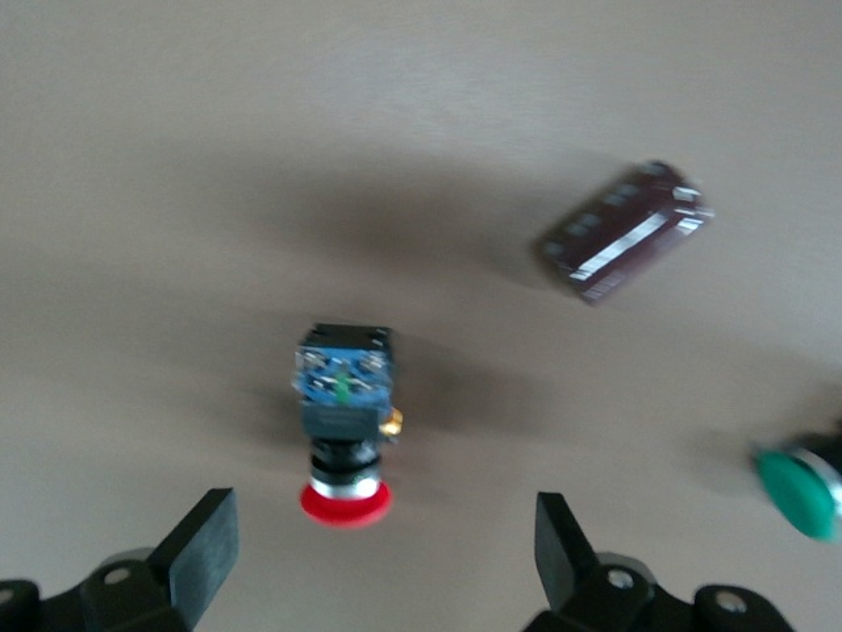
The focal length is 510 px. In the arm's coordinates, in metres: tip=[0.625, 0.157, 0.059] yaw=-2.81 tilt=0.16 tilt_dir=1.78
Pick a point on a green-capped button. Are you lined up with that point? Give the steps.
Green-capped button: at (799, 491)
Where the gripper would land: (399, 425)
Offset right in the image ≈ 0.169 m
Offset up in the image ≈ -0.029 m
Image right, in the arm's axes = (cos(yaw), sin(yaw)) = (cos(-2.81), sin(-2.81)) = (-0.946, -0.326)
Image up, in the arm's axes = (-sin(yaw), cos(yaw)) = (0.326, -0.946)
Move = offset right · image right + offset up · image up = 0.169 · (-0.946, -0.326) + (-0.029) · (0.326, -0.946) = (-0.169, -0.028) m
Goal = tip + move = (0.625, 0.157) + (-0.169, -0.028) = (0.456, 0.129) m
Distance to move = √((-0.169)² + (-0.028)²) = 0.171 m
Lined up (within 0.02 m)? 0.171 ≥ 0.02, so no
